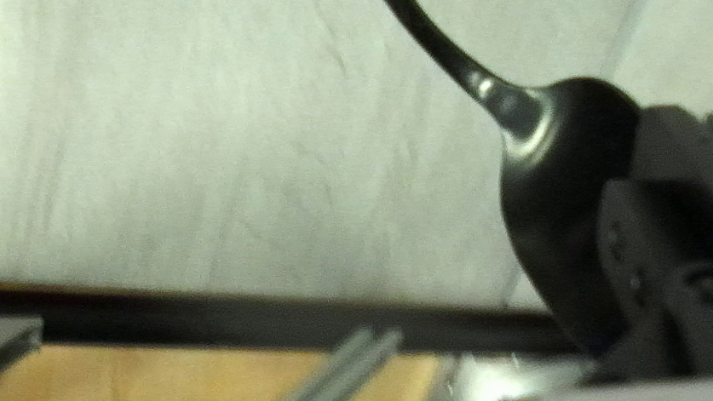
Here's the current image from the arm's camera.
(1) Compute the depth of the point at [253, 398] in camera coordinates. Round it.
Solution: 55 centimetres
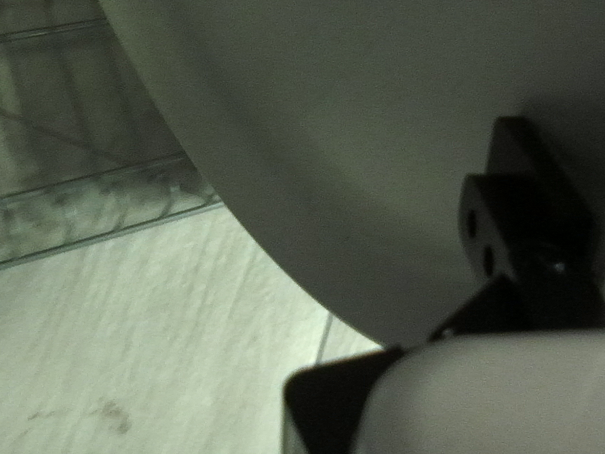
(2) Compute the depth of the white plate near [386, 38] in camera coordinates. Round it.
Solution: 18 centimetres
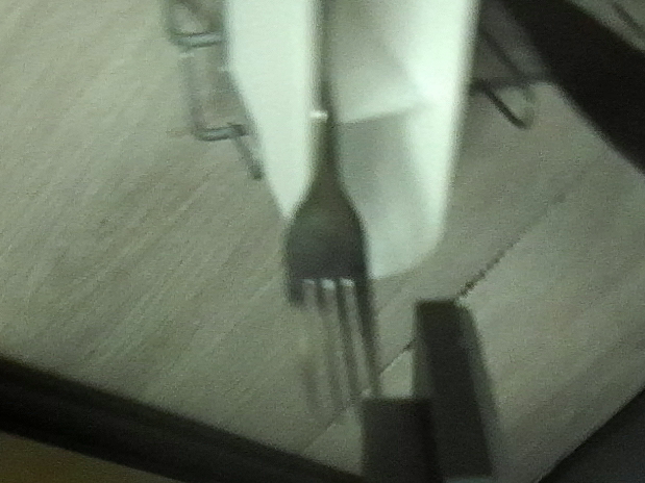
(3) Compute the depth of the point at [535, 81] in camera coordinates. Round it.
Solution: 44 centimetres
